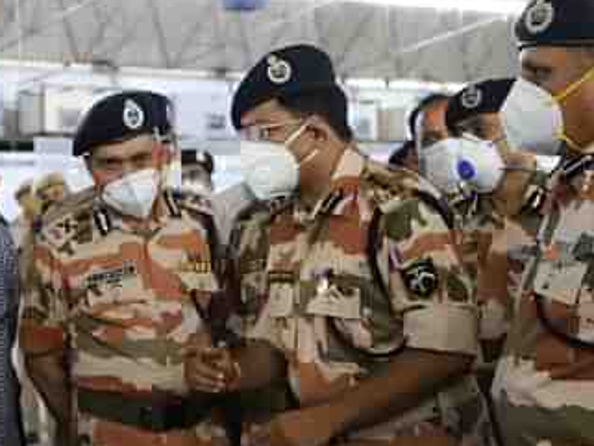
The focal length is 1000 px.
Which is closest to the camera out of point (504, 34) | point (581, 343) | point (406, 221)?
point (581, 343)

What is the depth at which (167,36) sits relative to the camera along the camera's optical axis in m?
15.7

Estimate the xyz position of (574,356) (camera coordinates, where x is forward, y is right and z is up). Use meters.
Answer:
(1.82, 0.49, -0.24)

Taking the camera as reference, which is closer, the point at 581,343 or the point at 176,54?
the point at 581,343

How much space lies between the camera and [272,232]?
2641mm

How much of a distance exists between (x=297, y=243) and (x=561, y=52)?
83 centimetres

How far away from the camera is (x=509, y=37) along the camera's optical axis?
18829 mm

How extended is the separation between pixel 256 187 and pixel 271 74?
0.28 meters

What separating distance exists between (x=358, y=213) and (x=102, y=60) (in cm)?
1333

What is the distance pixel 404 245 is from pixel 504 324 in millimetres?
651

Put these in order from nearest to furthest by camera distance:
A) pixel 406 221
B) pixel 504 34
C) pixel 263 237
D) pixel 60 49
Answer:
pixel 406 221
pixel 263 237
pixel 60 49
pixel 504 34

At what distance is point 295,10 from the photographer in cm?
1666

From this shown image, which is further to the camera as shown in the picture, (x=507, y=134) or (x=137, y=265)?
(x=137, y=265)

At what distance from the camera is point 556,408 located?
1.81 meters

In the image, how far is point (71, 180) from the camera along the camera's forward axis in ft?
26.2

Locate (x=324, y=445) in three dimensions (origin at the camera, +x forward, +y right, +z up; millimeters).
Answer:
(2268, 63, -506)

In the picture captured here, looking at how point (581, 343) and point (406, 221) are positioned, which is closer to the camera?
point (581, 343)

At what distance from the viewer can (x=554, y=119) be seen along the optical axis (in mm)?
1974

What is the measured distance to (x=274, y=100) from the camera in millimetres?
2472

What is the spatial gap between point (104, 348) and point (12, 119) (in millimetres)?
9926

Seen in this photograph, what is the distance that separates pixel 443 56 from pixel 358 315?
655 inches

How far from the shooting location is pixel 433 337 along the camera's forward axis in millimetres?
2183

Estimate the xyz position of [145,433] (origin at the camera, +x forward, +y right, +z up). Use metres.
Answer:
(2.47, -0.38, -0.53)
